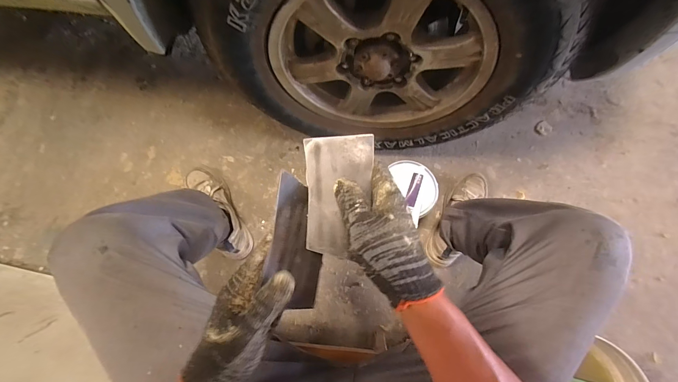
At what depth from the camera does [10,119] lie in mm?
837

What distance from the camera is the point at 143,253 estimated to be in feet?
1.219

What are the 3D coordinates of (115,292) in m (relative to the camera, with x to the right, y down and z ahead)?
(-0.254, 0.115, 0.343)

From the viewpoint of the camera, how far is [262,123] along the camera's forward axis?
90.3 centimetres

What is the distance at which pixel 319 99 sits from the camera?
2.397ft

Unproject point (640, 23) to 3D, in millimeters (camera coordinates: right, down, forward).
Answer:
(450, -250, 452)

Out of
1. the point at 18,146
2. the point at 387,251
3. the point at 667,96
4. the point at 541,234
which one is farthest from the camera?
the point at 667,96

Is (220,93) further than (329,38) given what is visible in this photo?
Yes

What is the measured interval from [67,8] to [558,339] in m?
0.924

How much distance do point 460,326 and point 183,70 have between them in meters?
1.021

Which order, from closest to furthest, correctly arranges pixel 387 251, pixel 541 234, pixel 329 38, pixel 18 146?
pixel 387 251 < pixel 541 234 < pixel 329 38 < pixel 18 146

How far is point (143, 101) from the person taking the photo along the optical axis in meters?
0.914

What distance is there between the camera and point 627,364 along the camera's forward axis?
557 mm

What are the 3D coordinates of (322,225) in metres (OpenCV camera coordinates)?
(-0.016, 0.035, 0.309)

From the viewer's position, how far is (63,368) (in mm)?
482

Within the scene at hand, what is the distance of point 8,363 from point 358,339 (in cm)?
64.8

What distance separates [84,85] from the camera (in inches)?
35.37

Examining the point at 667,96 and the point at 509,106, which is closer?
the point at 509,106

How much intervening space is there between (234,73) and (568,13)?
0.557 m

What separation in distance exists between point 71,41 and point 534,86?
123.8cm

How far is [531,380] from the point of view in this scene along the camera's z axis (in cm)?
33.6

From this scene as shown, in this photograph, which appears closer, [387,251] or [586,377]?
[387,251]

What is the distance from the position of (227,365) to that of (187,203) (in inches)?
16.89
